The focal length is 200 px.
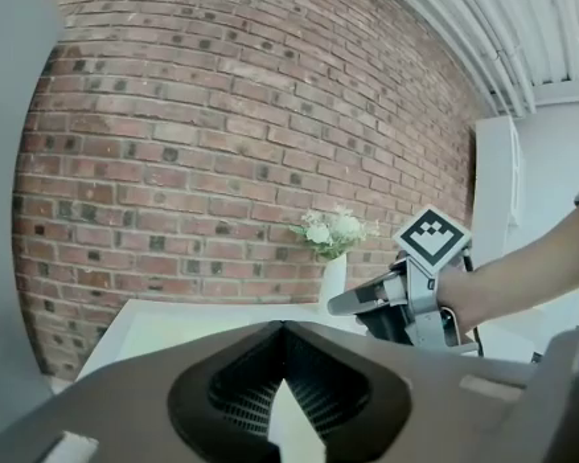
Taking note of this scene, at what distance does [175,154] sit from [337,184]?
51.9 cm

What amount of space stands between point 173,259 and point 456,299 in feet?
1.959

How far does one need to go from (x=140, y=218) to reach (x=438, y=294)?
0.621 m

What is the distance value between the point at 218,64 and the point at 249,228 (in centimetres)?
50.2

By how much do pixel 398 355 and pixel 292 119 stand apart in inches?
25.64

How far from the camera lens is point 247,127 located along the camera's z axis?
0.529 meters

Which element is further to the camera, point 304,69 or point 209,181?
point 304,69

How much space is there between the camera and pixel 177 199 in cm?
48.7

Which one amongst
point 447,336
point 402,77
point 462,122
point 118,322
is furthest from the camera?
point 462,122

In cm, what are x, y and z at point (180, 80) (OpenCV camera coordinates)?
(-30.2, -42.1, 43.2)

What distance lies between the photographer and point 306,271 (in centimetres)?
67.8

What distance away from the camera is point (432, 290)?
0.173 meters

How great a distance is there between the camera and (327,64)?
0.595m

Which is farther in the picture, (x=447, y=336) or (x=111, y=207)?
(x=111, y=207)

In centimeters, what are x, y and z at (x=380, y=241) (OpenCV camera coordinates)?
(38.5, 4.3, 80.9)

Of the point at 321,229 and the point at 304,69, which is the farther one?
the point at 304,69

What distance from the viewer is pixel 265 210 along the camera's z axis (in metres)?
0.588

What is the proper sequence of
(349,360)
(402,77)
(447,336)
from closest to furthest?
(349,360)
(447,336)
(402,77)

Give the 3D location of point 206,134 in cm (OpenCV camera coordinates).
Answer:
(-22.5, -26.5, 48.9)

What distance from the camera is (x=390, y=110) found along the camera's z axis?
0.741 metres

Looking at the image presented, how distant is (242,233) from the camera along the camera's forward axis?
1.875 feet

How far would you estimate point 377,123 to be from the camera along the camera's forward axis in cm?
71.8

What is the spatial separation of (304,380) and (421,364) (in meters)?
0.057
